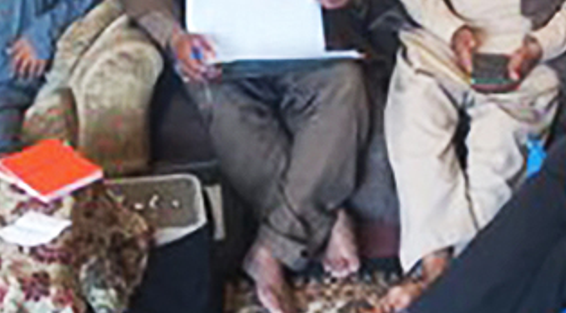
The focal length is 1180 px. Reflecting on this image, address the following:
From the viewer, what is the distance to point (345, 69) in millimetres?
2551

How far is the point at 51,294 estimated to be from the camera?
1781 millimetres

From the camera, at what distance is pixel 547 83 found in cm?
251

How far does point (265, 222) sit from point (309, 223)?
0.30 ft

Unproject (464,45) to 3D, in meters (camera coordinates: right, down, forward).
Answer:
(0.39, -0.24, 2.51)

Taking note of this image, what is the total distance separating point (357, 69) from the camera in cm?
257

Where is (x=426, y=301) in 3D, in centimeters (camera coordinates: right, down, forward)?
(24, 25, 200)

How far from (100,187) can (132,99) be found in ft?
1.27

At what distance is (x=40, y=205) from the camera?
1.96 m

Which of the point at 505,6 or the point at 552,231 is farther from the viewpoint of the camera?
the point at 505,6

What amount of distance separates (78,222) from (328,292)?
30.8 inches

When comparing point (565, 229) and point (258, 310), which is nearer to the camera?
point (565, 229)

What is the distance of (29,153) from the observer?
209 cm

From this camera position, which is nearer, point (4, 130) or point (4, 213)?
point (4, 213)

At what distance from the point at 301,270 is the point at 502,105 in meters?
0.57

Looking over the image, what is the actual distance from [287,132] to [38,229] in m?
0.81

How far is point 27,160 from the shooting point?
2063 mm

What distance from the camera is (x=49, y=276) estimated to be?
70.9 inches

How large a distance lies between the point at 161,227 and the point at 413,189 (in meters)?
0.53

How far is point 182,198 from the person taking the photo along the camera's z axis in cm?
234

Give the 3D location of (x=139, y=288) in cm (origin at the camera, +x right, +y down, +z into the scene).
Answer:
(-27, 25, 229)
